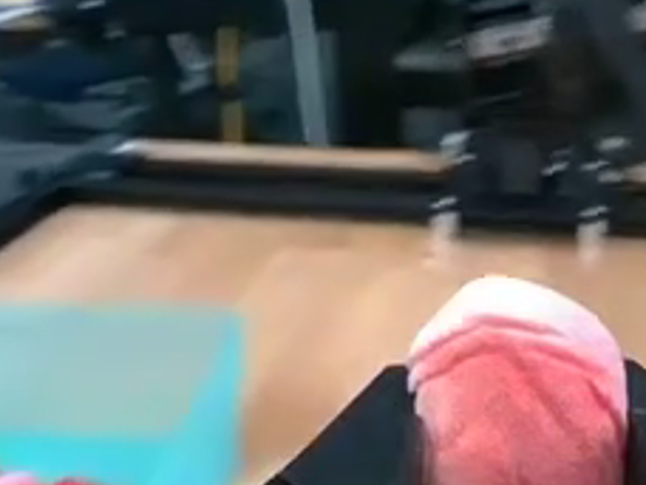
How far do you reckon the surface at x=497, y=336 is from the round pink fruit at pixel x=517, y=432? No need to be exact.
1 centimeter.
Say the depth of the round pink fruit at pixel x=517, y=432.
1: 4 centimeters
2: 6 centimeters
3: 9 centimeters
3
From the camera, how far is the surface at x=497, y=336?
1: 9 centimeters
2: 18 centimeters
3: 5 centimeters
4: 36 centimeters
1
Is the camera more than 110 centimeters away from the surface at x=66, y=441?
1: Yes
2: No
2
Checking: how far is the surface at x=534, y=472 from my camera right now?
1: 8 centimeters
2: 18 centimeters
1
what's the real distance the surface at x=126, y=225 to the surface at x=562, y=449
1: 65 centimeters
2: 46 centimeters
1
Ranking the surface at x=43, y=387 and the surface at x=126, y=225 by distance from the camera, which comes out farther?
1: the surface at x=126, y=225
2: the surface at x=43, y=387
1
